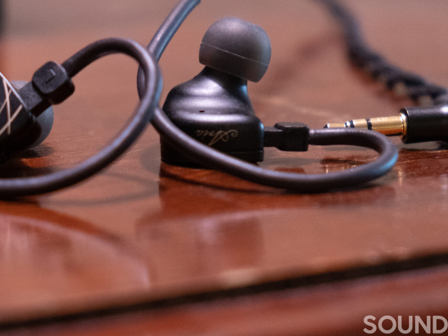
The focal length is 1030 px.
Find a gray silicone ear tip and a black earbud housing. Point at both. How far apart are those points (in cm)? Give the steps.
Gray silicone ear tip: at (236, 48), depth ≈ 17.7 cm
Black earbud housing: at (222, 93), depth ≈ 17.8 cm
Difference in the image plane ≈ 0.8 cm
Depth difference = 17.8 − 17.7 = 0.1 cm
Straight-line distance = √(difference in the image plane² + depth difference²) = √(0.8² + 0.1²) = 0.8 cm
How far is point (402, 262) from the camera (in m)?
0.14
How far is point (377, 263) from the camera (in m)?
0.14
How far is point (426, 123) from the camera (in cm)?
18.6
